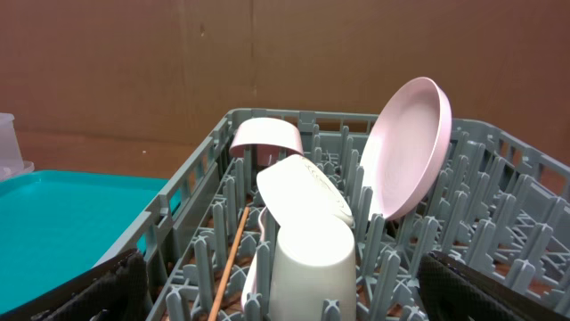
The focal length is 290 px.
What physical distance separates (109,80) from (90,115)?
11.0 cm

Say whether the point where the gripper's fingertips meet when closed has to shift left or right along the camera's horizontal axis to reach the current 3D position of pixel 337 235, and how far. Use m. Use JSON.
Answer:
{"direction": "right", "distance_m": 0.041}

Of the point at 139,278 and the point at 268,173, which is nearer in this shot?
the point at 139,278

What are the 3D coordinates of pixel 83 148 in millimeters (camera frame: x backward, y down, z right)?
(-632, -24, -439)

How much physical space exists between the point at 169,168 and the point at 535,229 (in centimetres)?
54.1

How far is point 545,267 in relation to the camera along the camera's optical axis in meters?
0.33

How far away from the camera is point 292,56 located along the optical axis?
557 millimetres

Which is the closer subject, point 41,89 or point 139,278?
point 139,278

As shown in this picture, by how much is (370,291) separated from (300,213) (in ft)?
0.39

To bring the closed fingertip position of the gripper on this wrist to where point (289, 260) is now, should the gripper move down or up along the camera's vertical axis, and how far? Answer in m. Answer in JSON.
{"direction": "down", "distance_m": 0.036}

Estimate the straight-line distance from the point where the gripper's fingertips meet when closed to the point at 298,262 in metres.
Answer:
0.11

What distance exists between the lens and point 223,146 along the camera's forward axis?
486 mm

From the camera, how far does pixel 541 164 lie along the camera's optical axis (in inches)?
15.92

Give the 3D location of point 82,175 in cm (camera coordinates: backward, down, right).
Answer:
(-48.9, 2.7, -34.2)

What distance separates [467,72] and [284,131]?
373 mm

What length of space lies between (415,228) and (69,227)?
0.46 m

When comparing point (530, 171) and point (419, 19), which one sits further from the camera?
point (419, 19)

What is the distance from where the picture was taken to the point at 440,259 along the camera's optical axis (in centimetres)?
8.4

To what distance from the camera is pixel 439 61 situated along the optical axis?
52.7 cm

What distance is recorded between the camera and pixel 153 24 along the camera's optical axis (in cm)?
56.6

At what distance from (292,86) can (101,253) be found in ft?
1.39

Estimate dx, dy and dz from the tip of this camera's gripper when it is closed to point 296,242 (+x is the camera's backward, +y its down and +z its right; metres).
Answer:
(-0.114, 0.026, 0.010)

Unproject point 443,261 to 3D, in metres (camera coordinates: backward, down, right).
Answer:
(-0.083, 0.030, 0.047)

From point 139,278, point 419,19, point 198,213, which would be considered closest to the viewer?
point 139,278

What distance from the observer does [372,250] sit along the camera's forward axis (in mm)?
293

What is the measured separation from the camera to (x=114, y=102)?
651 millimetres

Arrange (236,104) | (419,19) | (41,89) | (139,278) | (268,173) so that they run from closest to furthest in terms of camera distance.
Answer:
1. (139,278)
2. (268,173)
3. (419,19)
4. (236,104)
5. (41,89)
